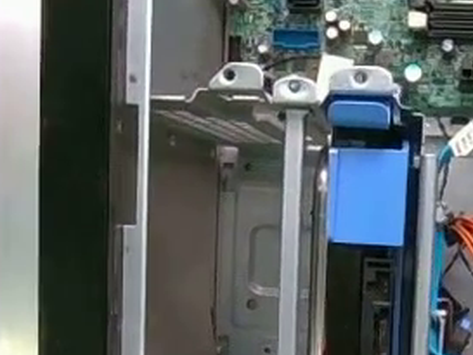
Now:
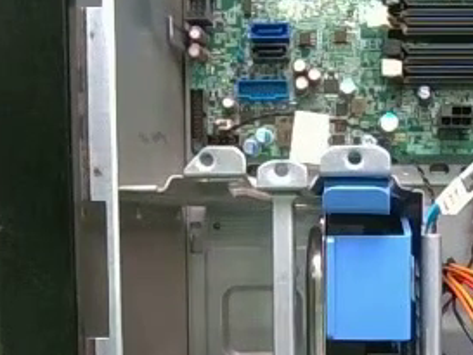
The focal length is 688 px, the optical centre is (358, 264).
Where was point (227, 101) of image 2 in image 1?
[262, 47]
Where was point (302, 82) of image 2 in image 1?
[332, 32]
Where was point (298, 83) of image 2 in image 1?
[329, 33]
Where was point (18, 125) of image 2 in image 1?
[66, 33]
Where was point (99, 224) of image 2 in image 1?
[132, 130]
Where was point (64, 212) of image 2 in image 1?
[102, 112]
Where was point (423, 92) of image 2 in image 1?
[446, 45]
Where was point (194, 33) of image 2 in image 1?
out of view
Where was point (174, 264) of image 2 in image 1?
[205, 197]
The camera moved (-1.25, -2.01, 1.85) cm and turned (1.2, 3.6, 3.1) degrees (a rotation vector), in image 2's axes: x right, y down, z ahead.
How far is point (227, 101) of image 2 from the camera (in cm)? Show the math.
In image 1: (262, 47)
Lens distortion: small
With the camera's turn undone = (262, 47) rotated by (-1.2, -3.6, -3.1) degrees = (207, 67)
Disparity in y = 67 - 101 = -34 px
Pixels from centre = 67 - 264 = -197 px
Depth = (focal length * move down - pixels from centre * move ahead) / disparity = (688 * (-2.01) - (-197) * 1.85) / (-34) = (-1382.88 - (-364.45)) / (-34) = -1018.43 / (-34) = 30.0 cm
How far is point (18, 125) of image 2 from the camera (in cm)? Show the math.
In image 1: (66, 33)
Lens distortion: small
With the camera's turn undone = (66, 33) rotated by (-1.2, -3.6, -3.1) degrees = (4, 60)
Disparity in y = 60 - 125 = -65 px
Pixels from centre = 60 - 264 = -204 px
Depth = (focal length * move down - pixels from centre * move ahead) / disparity = (688 * (-2.01) - (-204) * 1.85) / (-65) = (-1382.88 - (-377.4)) / (-65) = -1005.48 / (-65) = 15.5 cm
